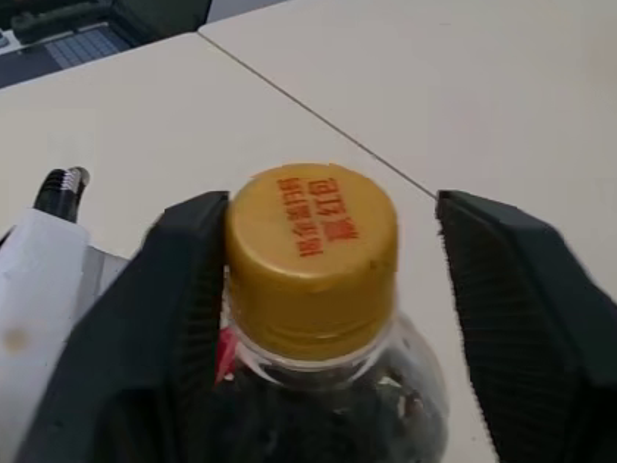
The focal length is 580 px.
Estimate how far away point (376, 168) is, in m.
0.425
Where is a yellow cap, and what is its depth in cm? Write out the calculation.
Location: (309, 227)
Edges: (312, 163), (312, 360)
Size in pixels = 360 − 163 = 197 px
True size ≈ 3.2 cm
Depth = focal length × true size ÷ size in pixels = 580 × 3.2 ÷ 197 = 9.4 cm
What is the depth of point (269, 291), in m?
0.082
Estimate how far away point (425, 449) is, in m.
0.109
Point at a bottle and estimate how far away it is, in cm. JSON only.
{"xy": [329, 415], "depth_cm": 9.6}
